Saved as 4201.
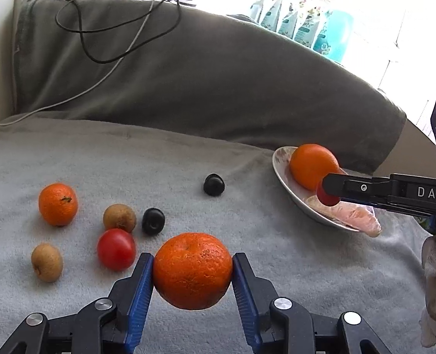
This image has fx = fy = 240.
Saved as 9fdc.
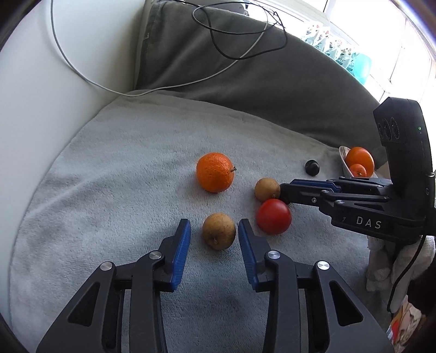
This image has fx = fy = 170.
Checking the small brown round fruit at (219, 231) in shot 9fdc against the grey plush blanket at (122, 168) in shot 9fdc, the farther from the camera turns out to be the grey plush blanket.
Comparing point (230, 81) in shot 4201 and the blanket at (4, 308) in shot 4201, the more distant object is point (230, 81) in shot 4201.
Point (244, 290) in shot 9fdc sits 10.2 cm from the camera.
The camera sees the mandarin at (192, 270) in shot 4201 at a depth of 9.5 cm.
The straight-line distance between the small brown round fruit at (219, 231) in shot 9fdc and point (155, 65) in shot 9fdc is 31.5 cm.
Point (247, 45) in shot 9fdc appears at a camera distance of 22.4 cm.
